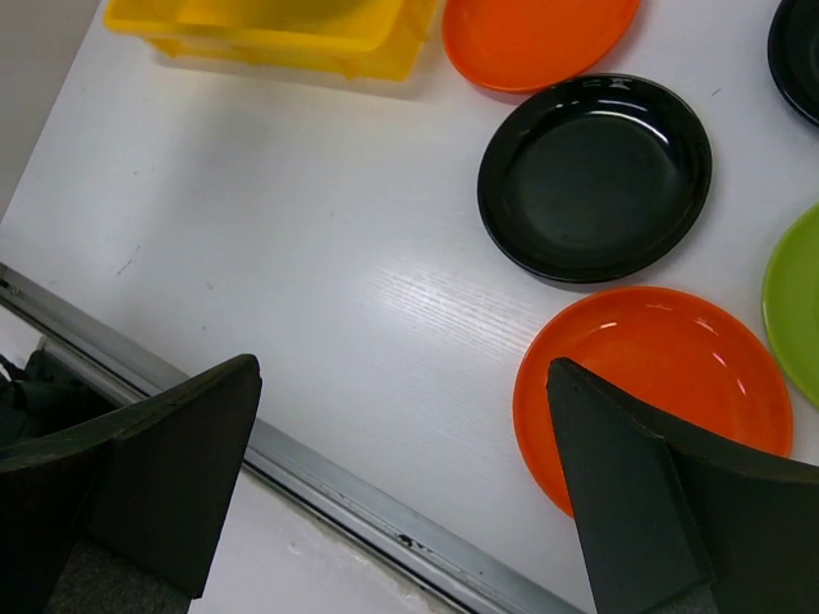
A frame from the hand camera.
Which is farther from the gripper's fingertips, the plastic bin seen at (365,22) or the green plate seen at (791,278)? The plastic bin
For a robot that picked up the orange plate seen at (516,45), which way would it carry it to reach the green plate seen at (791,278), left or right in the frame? Right
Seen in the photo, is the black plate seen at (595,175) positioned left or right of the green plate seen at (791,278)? Left
